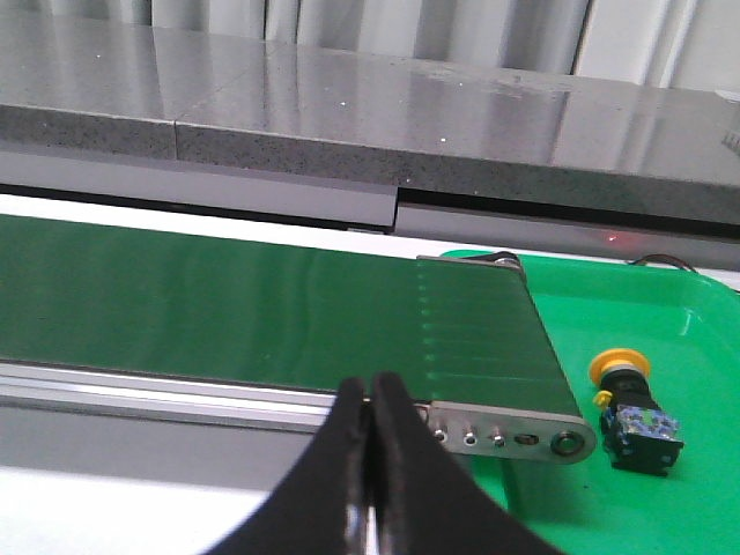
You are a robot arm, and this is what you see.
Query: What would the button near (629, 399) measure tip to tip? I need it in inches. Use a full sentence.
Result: The length of the button near (629, 399) is about 3.3 inches.
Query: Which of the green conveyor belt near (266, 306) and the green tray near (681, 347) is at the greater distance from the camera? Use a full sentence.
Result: As for the green conveyor belt near (266, 306) and the green tray near (681, 347), the farther away is the green tray.
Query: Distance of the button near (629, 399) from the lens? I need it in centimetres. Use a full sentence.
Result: In this image, the depth of the button near (629, 399) is roughly 35.3 centimetres.
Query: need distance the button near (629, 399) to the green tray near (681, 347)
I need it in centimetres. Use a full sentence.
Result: As the crow flies, the button near (629, 399) to the green tray near (681, 347) is 14.5 centimetres.
